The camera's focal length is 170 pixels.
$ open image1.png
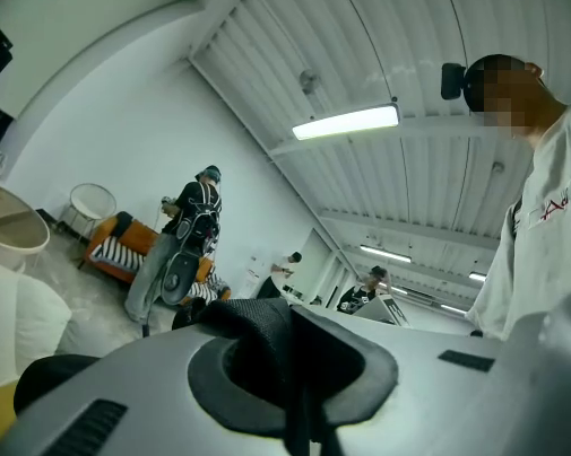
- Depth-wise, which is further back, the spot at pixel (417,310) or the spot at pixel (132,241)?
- The spot at pixel (417,310) lies farther out.
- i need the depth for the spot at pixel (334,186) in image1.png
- The camera is 304 centimeters from the spot at pixel (334,186) in image1.png.
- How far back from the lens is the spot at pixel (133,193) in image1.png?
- Approximately 171 centimeters.
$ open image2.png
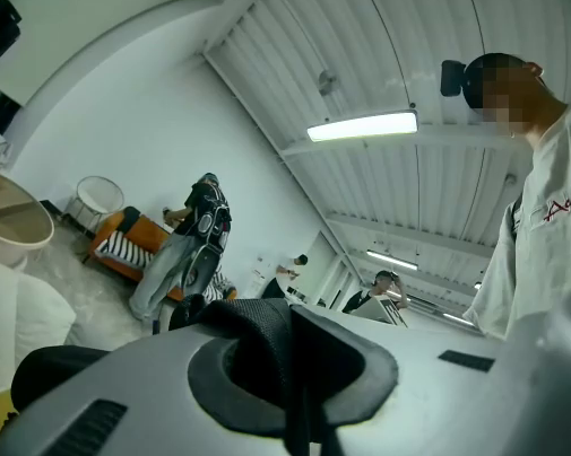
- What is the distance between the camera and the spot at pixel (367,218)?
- Its depth is about 330 centimeters.
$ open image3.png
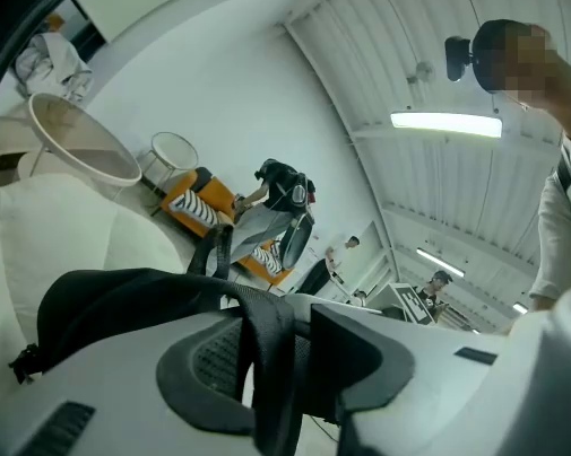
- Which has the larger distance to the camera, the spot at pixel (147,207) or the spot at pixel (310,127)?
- The spot at pixel (310,127).
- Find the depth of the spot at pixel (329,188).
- It's 291 centimeters away.
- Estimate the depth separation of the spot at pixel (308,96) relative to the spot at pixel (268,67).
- Estimated 40 centimeters.
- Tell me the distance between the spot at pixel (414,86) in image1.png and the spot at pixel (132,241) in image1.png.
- Approximately 327 centimeters.
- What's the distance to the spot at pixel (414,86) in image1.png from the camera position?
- Maybe 101 centimeters.
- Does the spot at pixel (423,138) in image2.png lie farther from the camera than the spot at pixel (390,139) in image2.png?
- no
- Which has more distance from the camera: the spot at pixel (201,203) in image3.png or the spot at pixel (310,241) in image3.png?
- The spot at pixel (310,241) in image3.png lies farther out.
